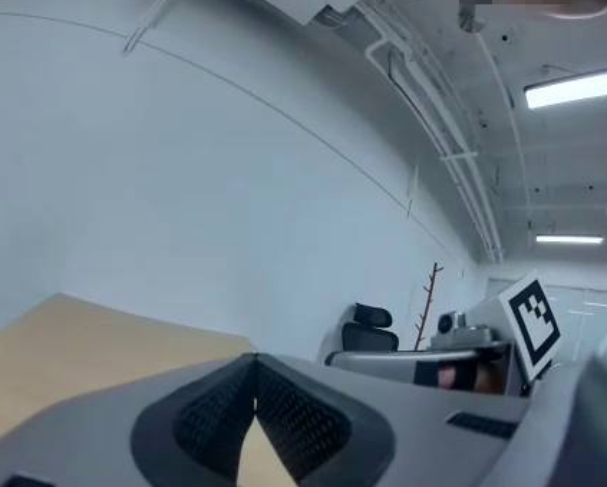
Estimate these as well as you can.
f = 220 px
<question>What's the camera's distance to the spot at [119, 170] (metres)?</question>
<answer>Approximately 0.684 m</answer>
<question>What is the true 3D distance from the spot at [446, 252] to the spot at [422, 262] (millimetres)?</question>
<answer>Approximately 826 mm</answer>
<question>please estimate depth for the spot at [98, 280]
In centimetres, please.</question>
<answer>Approximately 64.3 cm</answer>
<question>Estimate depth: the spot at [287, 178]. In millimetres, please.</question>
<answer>Approximately 1208 mm</answer>
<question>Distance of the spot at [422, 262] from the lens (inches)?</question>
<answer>Approximately 89.9 in</answer>
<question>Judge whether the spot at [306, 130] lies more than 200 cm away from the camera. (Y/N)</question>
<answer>N</answer>
